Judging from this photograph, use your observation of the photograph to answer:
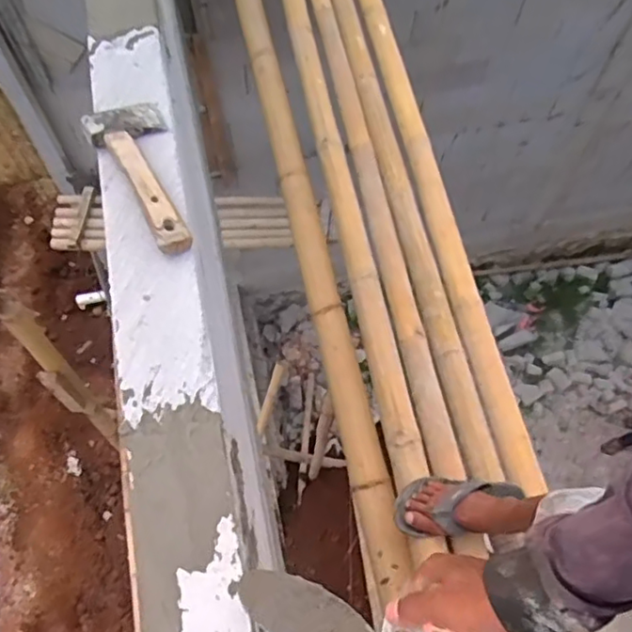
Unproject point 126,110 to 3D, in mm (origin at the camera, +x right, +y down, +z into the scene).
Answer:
(-241, -261, 783)

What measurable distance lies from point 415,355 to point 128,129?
77.9cm

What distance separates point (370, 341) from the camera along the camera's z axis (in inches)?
53.05

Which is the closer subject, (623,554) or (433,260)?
(623,554)

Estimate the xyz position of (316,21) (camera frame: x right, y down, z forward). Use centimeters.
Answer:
(0.1, -85.7, 179.3)

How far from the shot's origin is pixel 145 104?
0.805 meters

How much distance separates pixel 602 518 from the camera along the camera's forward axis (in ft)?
1.354

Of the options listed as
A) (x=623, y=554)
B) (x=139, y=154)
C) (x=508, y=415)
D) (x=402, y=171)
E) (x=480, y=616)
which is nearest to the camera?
(x=623, y=554)

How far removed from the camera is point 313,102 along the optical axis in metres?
1.651

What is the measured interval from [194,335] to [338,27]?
1382 mm

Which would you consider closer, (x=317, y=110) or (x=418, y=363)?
(x=418, y=363)

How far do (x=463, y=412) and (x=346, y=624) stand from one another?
79.0cm

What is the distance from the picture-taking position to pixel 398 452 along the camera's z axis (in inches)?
49.28

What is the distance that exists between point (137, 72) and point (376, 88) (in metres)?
0.955

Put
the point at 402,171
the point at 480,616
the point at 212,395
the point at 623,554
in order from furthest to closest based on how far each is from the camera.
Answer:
the point at 402,171 > the point at 212,395 > the point at 480,616 > the point at 623,554

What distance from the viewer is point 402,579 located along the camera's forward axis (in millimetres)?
1221

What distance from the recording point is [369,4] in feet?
5.947

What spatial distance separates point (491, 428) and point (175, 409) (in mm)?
809

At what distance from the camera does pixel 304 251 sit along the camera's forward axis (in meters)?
1.578

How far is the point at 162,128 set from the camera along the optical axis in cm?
79.5

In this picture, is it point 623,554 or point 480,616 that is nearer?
point 623,554

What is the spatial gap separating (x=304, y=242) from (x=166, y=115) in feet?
2.582

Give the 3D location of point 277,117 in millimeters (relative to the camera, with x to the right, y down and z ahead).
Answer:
(-108, -566, 1755)
